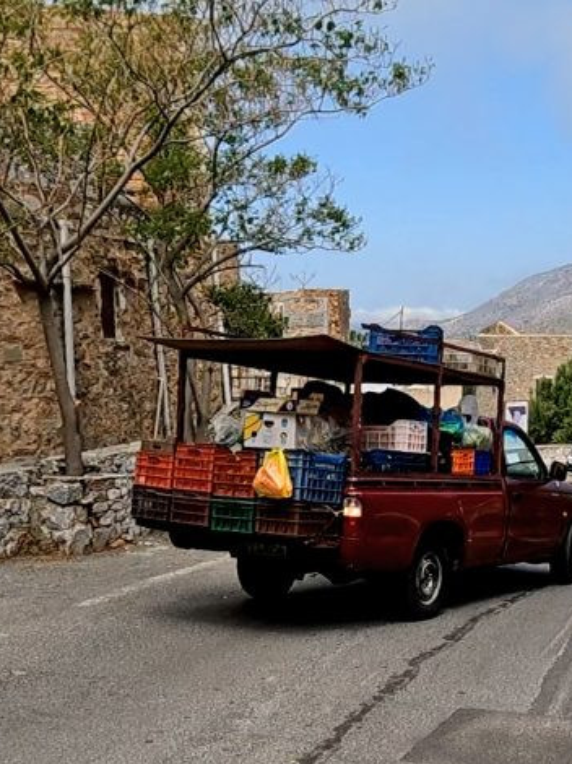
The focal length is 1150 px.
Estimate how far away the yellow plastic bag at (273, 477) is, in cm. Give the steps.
Edges: (274, 448), (274, 499)
True size: about 36.7 cm
Size in pixels = 499 - 448 = 51 px
Distance from the camera = focal length * true size / size in pixels = 1150 * 36.7 / 51 = 827.5 cm
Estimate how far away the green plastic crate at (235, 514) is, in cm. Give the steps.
Edges: (209, 516), (254, 516)
True size: about 33.3 cm
Size in pixels = 254 - 209 = 45 px
Distance from the camera = focal length * true size / size in pixels = 1150 * 33.3 / 45 = 851.0 cm
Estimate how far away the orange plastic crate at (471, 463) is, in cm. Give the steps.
Edges: (450, 463), (493, 463)
True size: about 36.9 cm
Size in pixels = 493 - 450 = 43 px
Distance from the camera = focal length * true size / size in pixels = 1150 * 36.9 / 43 = 986.9 cm
